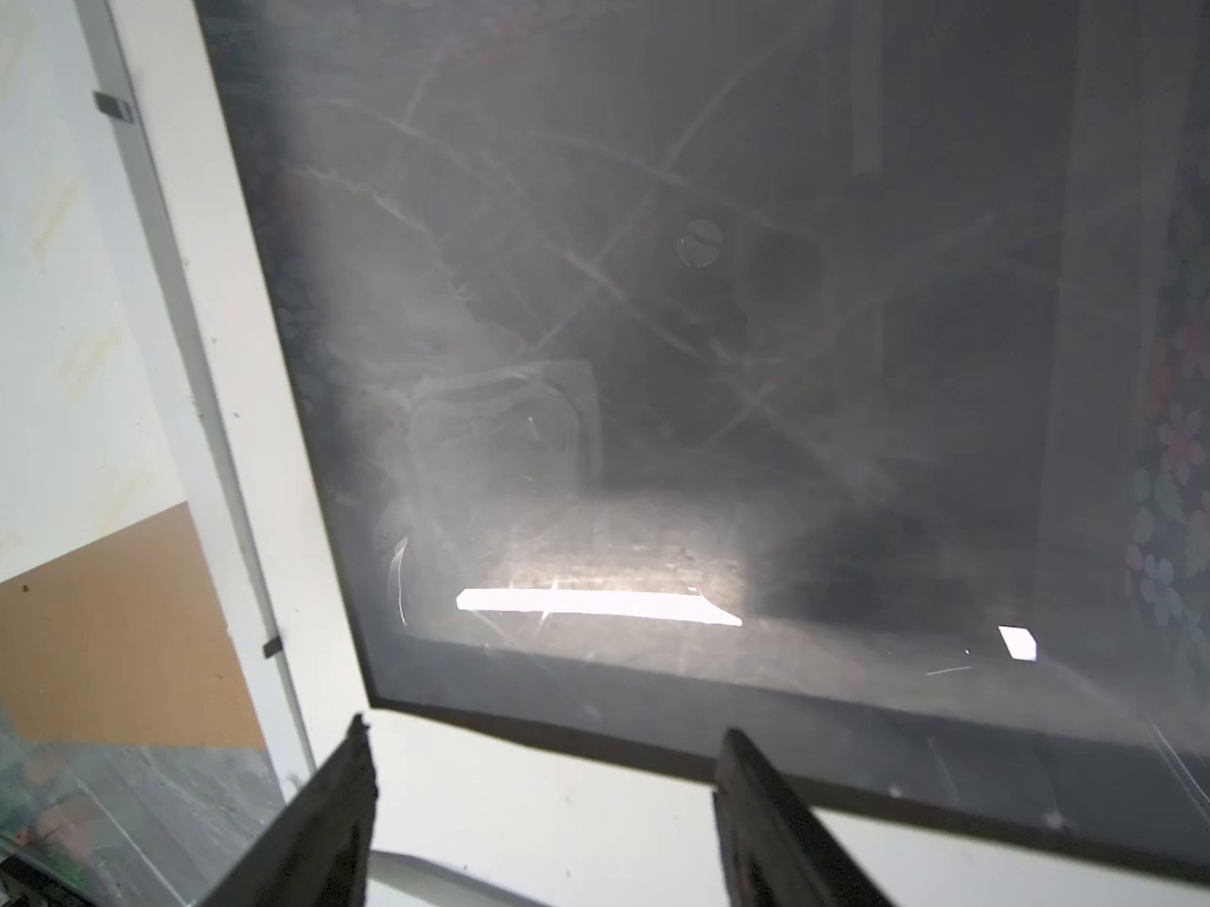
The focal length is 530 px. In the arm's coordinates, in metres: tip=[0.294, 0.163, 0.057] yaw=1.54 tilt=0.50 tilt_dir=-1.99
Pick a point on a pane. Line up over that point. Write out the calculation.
Pane: at (766, 309)
Where the gripper would land: (612, 624)
Error right in the image ≈ 0.028 m
Error up in the image ≈ 0.072 m
Image right, in the arm's axes = (cos(yaw), sin(yaw)) = (cos(1.54), sin(1.54)) = (0.031, 1.000)
Image up, in the arm's axes = (-sin(yaw), cos(yaw)) = (-1.000, 0.031)
Move = error right · image right + error up · image up = 0.028 · (0.031, 1.000) + 0.072 · (-1.000, 0.031) = (-0.071, 0.030) m
Target = tip + move = (0.294, 0.163) + (-0.071, 0.030) = (0.223, 0.193) m
Distance to move = √((-0.071)² + 0.030²) = 0.077 m
Lined up to begin with (within 0.02 m)? 0.077 ≥ 0.02, so no
